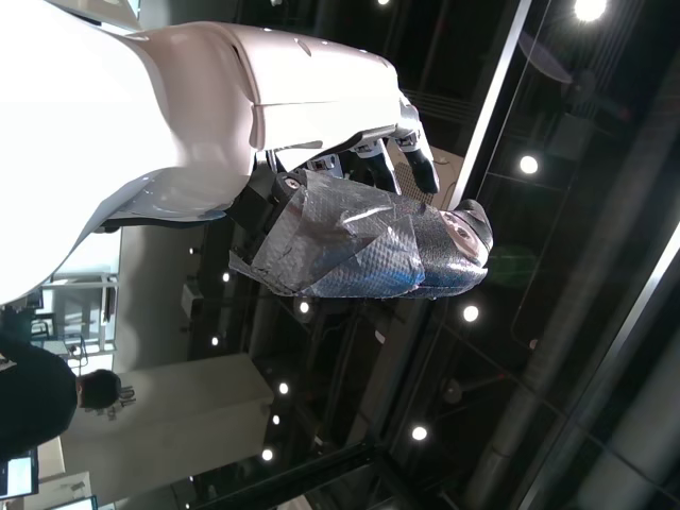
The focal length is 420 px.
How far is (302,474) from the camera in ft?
2.653
